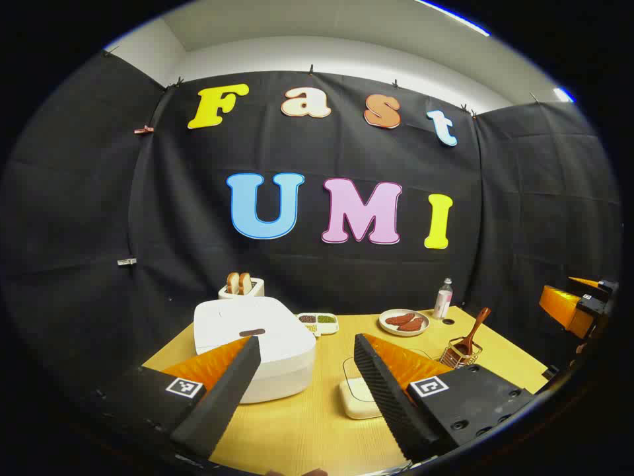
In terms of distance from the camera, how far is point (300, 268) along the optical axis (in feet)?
2.847

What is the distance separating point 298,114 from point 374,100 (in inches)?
16.71

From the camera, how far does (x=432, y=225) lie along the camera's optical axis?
2.918 feet

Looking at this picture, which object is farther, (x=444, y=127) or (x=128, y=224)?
(x=444, y=127)

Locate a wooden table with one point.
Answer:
(302, 423)

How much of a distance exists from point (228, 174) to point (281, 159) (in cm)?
23.7

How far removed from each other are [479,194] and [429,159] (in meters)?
0.393

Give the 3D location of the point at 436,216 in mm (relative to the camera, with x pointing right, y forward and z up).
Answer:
(576, 892, 119)

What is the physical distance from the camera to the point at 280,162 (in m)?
0.840

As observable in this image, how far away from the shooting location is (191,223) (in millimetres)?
790

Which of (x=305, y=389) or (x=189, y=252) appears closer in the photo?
(x=305, y=389)

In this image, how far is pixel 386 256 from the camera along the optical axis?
877mm

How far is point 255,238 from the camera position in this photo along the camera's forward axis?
84.6cm

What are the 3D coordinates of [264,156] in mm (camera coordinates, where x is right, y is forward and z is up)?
(-221, 828, 401)

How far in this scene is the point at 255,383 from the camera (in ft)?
0.913

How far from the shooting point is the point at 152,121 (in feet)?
2.214

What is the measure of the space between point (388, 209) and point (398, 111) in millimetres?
640

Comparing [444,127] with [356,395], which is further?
[444,127]
